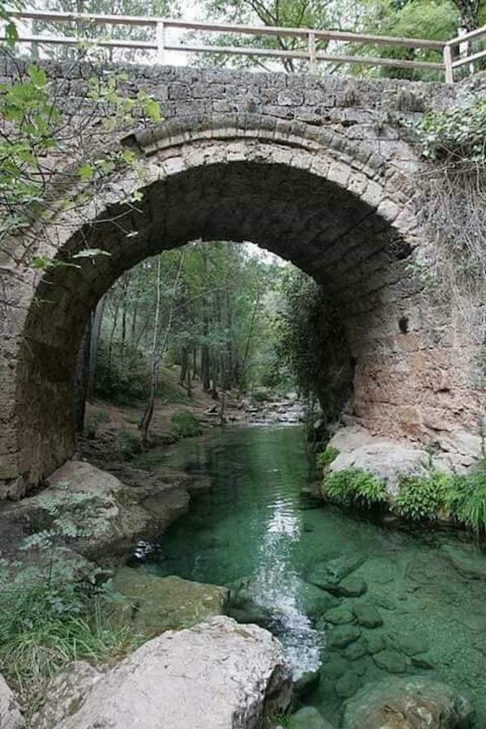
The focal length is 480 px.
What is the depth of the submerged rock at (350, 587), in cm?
403.1
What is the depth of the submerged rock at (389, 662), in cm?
303.5
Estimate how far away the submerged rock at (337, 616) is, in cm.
359.0
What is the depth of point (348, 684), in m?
2.820
